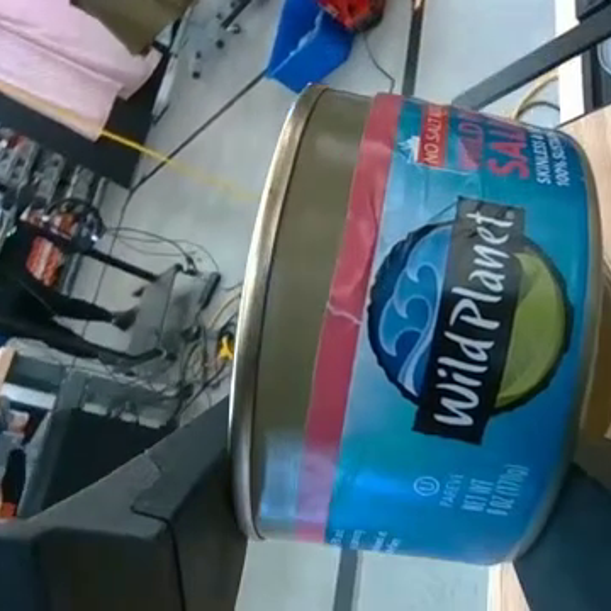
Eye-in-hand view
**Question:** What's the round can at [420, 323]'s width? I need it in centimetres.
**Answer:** 4.6 cm

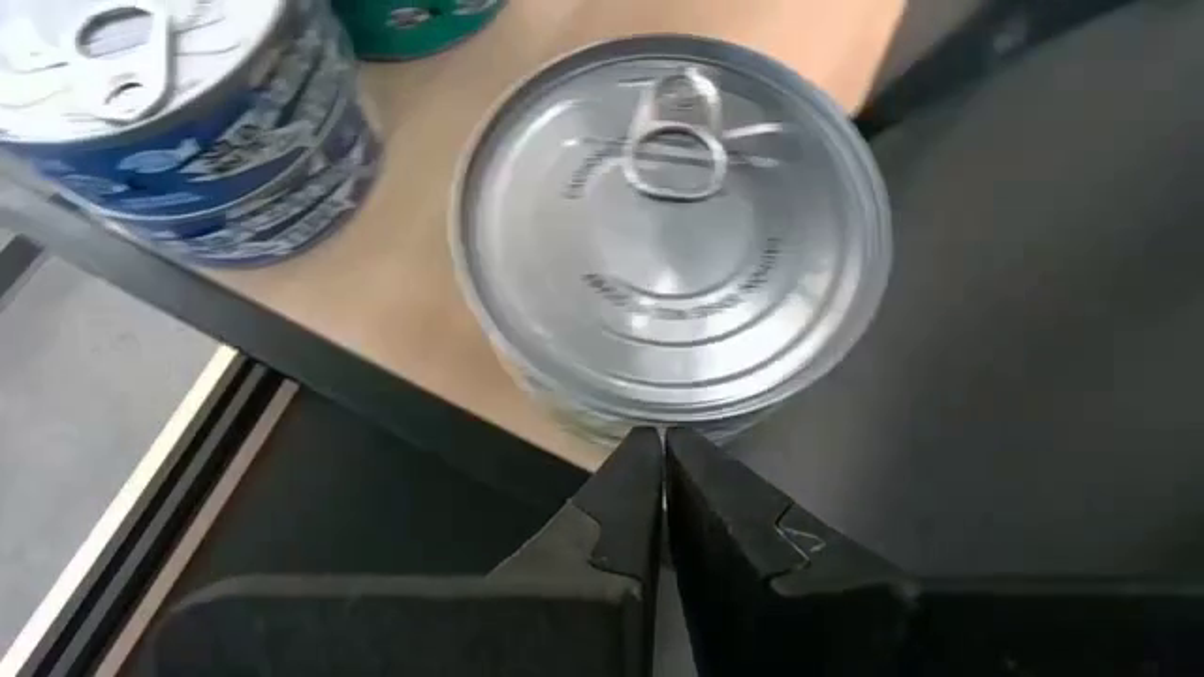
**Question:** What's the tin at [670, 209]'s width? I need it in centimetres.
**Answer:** 8.5 cm

